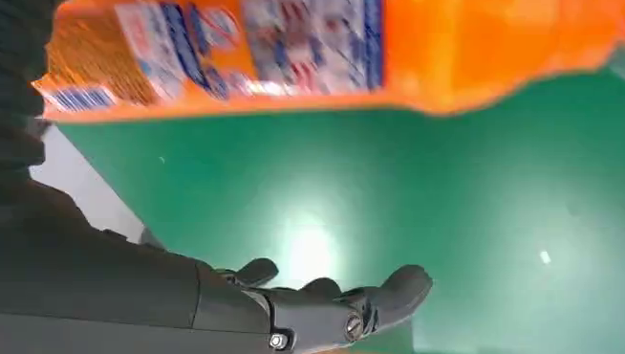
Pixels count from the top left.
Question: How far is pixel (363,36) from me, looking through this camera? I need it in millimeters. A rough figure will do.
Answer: 158 millimeters

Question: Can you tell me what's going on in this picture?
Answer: A dark robotic hand is close to an orange bottle with a printed label, above a shiny green surface.

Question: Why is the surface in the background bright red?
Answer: The surface in the background is actually green, not red.

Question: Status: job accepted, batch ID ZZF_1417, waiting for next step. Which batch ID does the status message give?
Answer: The batch ID is ZZF_1417.

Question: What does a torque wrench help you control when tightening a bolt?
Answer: how much torque is applied

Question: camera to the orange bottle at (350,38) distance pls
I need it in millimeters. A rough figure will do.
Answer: 160 millimeters

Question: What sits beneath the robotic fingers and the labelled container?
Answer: a shiny green surface

